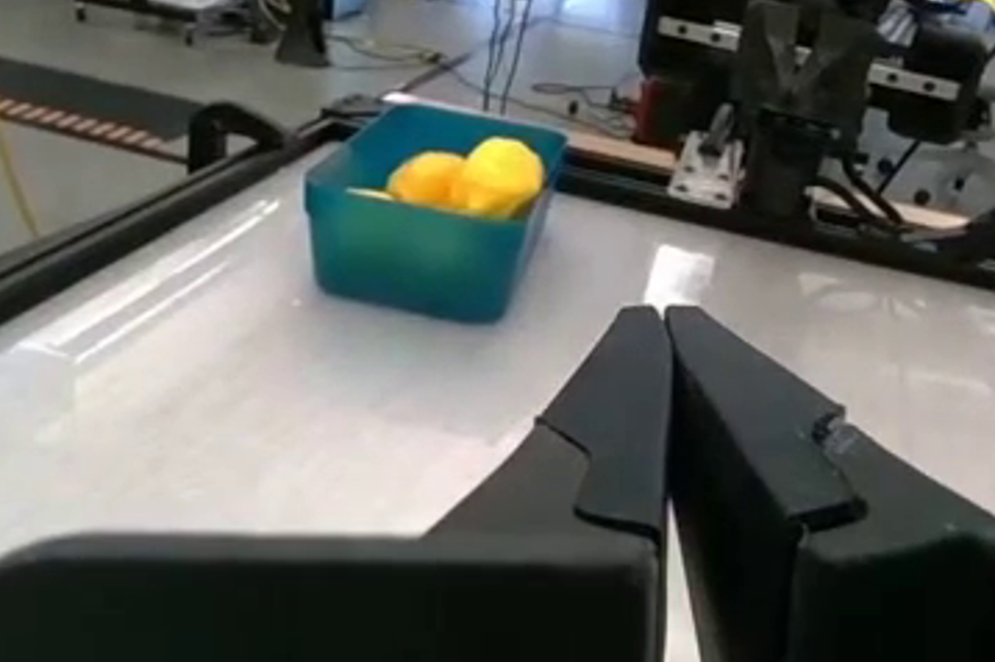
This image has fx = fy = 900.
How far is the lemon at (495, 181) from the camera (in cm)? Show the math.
Real size ~ 4.3 cm
Endpoints: (469, 155), (520, 206)
Apparent size = sqrt((520 - 469)**2 + (206 - 155)**2) = 72 px
Depth = focal length * real size / apparent size = 900 * 4.3 / 72 = 53.8 cm
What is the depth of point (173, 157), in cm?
282.2
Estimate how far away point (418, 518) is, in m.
0.361
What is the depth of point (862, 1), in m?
0.507
